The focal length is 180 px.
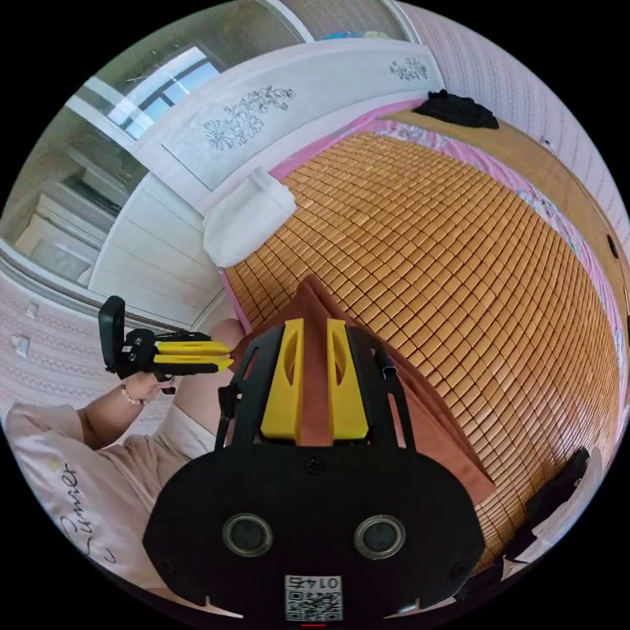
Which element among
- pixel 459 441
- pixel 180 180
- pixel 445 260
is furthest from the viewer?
pixel 180 180

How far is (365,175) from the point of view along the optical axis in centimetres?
37.7

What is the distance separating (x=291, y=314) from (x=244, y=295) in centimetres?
13.8

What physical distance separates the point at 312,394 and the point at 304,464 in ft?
0.752

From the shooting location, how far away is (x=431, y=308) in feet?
0.787

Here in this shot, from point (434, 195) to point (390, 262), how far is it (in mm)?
218

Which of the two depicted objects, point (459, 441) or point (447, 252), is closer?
point (459, 441)

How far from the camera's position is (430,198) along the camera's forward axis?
11.59 inches

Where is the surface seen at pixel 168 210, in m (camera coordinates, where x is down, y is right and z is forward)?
(-0.461, -0.608, 0.539)

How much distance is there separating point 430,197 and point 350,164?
0.267 meters

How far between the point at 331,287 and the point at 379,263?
9.2 cm

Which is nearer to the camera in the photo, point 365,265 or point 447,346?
point 447,346

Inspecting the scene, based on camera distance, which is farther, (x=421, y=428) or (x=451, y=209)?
(x=451, y=209)

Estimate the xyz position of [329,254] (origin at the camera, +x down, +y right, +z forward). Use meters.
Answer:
(-0.125, 0.027, 0.331)

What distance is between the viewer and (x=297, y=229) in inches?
15.11

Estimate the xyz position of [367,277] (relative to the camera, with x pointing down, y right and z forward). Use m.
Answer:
(-0.073, 0.087, 0.292)

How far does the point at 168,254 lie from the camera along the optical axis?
2.383ft

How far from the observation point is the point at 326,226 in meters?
0.357

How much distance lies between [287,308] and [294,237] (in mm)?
172

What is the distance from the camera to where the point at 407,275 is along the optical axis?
10.53 inches

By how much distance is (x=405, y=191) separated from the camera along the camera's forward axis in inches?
12.59

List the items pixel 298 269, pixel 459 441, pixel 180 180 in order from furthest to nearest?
pixel 180 180 → pixel 298 269 → pixel 459 441

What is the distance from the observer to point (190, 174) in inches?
18.58
